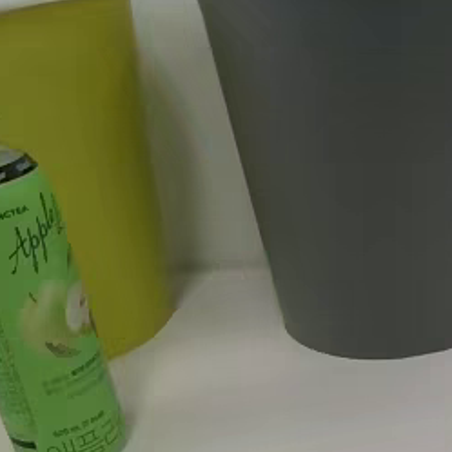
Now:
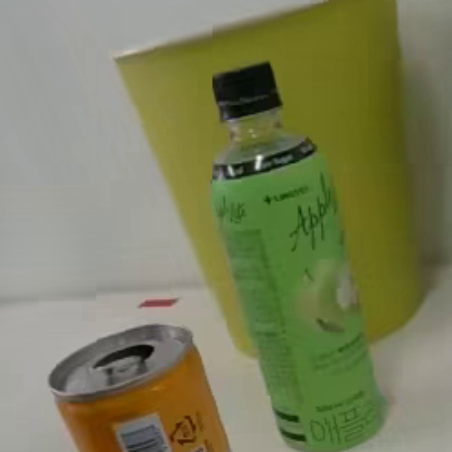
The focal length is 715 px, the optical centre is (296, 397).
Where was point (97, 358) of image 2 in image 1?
out of view
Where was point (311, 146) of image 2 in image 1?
[29, 162]
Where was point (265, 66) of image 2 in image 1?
out of view
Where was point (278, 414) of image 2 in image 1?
[14, 441]
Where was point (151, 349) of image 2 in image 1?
out of view
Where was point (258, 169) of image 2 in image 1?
out of view
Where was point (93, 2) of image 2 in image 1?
out of view
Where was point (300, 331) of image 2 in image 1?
[28, 356]
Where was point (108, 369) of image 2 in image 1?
out of view
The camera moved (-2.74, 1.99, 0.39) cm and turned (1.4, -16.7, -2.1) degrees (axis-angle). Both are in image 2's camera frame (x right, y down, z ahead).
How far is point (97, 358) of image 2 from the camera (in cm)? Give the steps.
Match in image 1: out of view, so can't triangulate
Estimated depth ~ 25.5 cm
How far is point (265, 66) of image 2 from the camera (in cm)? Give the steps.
Match in image 1: out of view, so can't triangulate
Estimated depth ~ 33.4 cm
